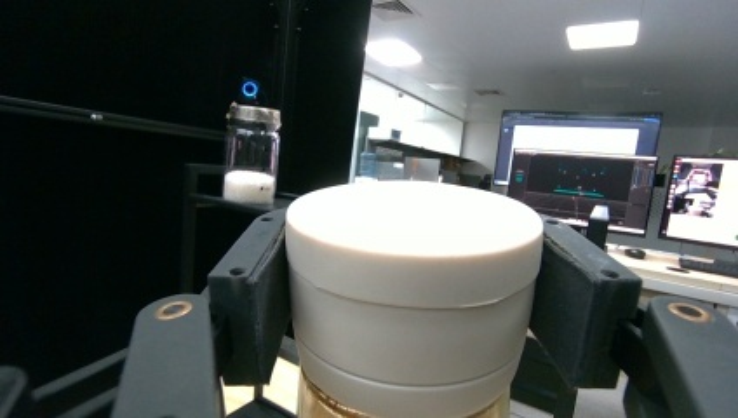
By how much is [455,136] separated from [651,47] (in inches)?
111.95

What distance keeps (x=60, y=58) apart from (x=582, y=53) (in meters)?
4.406

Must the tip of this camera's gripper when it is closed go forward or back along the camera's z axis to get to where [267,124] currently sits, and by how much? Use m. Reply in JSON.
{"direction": "forward", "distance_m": 0.274}

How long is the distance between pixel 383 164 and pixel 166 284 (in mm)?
4142

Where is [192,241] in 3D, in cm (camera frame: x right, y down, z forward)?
(-17.9, 3.1, 38.4)

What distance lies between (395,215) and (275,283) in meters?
0.030

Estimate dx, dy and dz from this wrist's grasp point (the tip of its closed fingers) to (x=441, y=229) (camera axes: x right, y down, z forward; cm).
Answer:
(0.6, -0.5, -3.6)

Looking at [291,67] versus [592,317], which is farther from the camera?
[291,67]

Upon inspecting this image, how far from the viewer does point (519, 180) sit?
6.848 feet

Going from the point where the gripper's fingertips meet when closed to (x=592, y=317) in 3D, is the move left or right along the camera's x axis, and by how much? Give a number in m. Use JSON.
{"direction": "right", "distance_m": 0.035}

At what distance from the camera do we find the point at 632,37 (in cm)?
337.5

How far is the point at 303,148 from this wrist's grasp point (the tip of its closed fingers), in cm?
149.9

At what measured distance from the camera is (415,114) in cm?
572.5

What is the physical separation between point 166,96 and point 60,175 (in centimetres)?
37.2

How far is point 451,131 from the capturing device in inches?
237.89

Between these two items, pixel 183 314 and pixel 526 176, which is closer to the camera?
pixel 183 314

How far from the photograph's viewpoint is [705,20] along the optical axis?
10.102 ft

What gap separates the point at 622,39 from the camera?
3437 millimetres

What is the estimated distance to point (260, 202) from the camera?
14.74 inches

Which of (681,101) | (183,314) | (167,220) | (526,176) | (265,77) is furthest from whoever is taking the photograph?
(681,101)

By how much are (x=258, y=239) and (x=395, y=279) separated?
0.120 ft

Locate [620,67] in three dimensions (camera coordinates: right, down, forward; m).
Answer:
(2.749, -1.561, 4.075)

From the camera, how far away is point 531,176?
2.055 meters

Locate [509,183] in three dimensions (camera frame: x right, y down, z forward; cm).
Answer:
(79.4, -15.1, 211.7)

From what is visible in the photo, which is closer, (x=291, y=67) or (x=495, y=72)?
(x=291, y=67)

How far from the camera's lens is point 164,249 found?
48.71 inches

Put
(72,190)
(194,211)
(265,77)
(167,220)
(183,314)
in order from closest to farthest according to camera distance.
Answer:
1. (183,314)
2. (194,211)
3. (72,190)
4. (167,220)
5. (265,77)
